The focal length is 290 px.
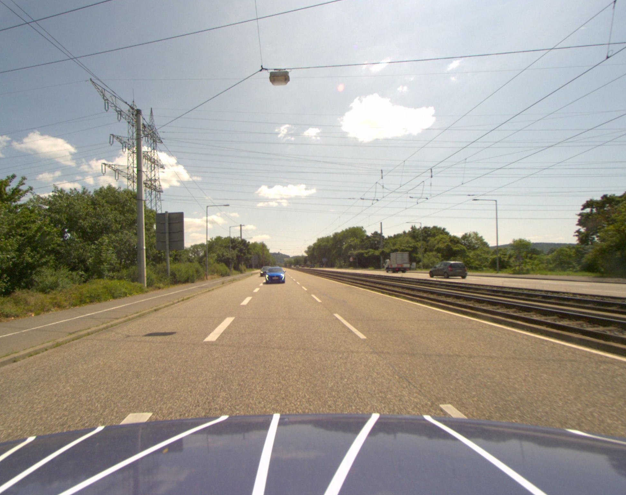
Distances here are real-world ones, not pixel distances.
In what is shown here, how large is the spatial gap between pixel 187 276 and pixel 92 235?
8910mm

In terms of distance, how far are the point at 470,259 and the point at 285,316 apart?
1701 inches

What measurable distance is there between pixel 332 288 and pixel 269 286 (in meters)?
6.14

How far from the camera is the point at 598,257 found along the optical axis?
83.4 feet

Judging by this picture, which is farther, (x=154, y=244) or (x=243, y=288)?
(x=154, y=244)

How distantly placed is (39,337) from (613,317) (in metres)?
15.0

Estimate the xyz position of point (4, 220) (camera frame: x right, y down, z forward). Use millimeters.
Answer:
(-8847, -800, 7418)

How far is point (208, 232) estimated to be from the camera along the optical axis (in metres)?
32.5

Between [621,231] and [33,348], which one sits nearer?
[33,348]

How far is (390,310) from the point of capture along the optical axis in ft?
32.9

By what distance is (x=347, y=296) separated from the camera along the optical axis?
14230mm

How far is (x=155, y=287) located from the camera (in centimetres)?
1803

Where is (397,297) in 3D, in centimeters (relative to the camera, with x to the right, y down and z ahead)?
(347, 217, 1292)

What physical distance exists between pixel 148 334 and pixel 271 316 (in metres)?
3.76

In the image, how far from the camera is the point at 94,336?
6.67 metres

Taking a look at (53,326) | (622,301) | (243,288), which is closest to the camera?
(53,326)

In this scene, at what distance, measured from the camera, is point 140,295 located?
599 inches

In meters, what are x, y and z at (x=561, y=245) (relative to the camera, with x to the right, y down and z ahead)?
(23.12, 0.02, 31.06)

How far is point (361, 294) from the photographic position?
1509 cm

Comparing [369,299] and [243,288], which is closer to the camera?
[369,299]

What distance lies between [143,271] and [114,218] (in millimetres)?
12893

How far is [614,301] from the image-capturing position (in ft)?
37.0

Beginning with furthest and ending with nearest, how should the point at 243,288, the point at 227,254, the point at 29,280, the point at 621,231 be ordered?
the point at 227,254 > the point at 621,231 > the point at 243,288 > the point at 29,280
